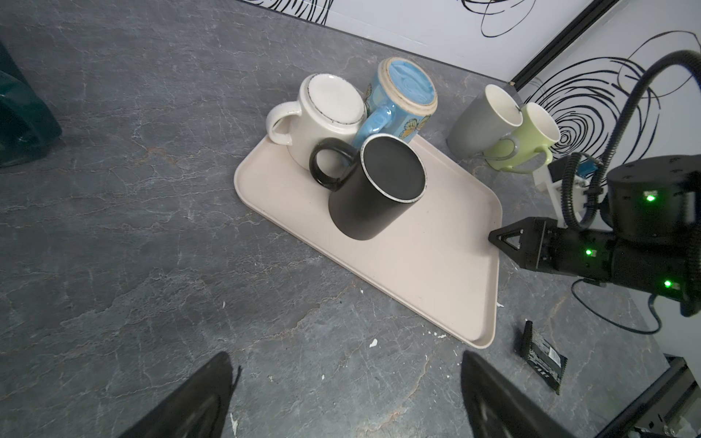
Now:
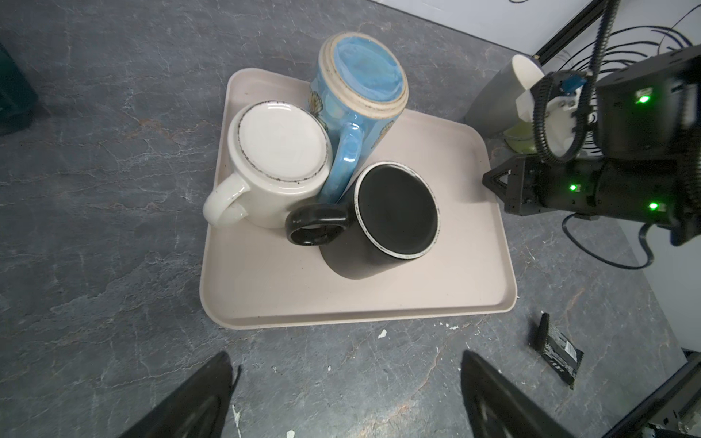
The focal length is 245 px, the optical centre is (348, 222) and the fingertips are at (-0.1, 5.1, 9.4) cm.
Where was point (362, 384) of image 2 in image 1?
[355, 392]
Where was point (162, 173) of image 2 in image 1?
[167, 195]
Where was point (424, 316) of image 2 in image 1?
[413, 325]
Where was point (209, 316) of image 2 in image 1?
[209, 328]
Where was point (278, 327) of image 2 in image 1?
[274, 337]
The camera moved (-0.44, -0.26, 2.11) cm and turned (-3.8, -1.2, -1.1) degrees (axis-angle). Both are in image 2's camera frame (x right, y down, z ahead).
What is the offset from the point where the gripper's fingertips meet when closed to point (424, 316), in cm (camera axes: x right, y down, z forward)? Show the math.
In image 1: (413, 325)
Lens distortion: small
Without the rotation = (413, 325) rotated by (3.8, 1.2, 1.1) degrees = (415, 308)
Shift in x = 415 − 424 = -9 px, too small to triangulate
Estimated depth ≈ 26.8 cm
Right of the camera ≈ 8.3 cm
Down from the camera ≈ 9.5 cm
From the fingertips = (right, down, depth) − fingertips = (8.3, 9.5, 26.8) − (-0.1, 5.1, 9.4) = (8.4, 4.4, 17.4) cm
Is that point where the fingertips would close? no
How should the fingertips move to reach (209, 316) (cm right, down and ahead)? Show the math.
In image 1: (209, 328)
Lens distortion: small, but non-square pixels can throw off triangulation
Estimated depth ≈ 19.6 cm
Right of the camera ≈ -11.1 cm
Down from the camera ≈ 7.0 cm
From the fingertips = (right, down, depth) − fingertips = (-11.1, 7.0, 19.6) − (-0.1, 5.1, 9.4) = (-11.0, 1.9, 10.2) cm
Is that point where the fingertips would close? no
